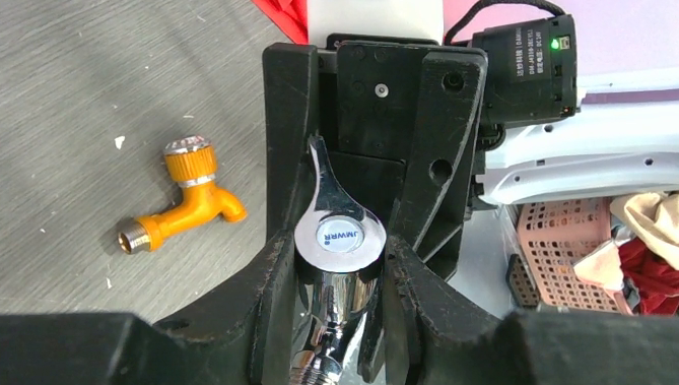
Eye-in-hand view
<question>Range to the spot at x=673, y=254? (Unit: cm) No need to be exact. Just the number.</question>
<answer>72</answer>
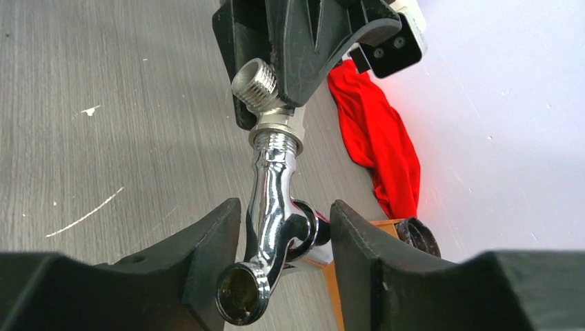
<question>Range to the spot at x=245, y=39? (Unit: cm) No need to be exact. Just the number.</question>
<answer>16</answer>
